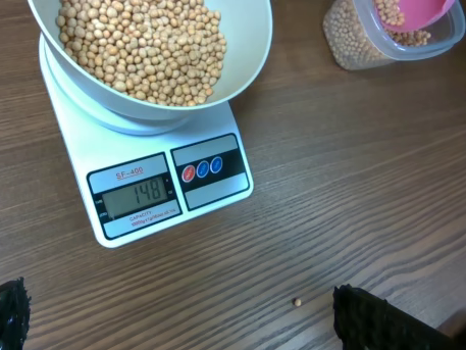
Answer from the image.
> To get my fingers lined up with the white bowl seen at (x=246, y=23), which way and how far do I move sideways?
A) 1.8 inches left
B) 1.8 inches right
B)
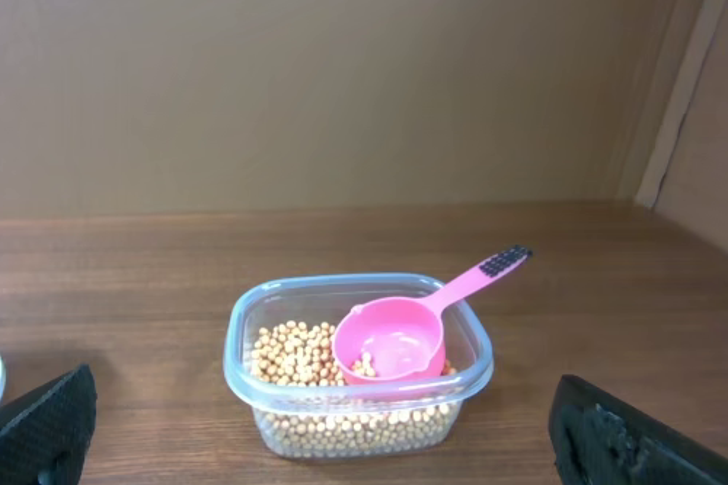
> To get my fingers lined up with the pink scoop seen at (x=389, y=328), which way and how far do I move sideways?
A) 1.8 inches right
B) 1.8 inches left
A)
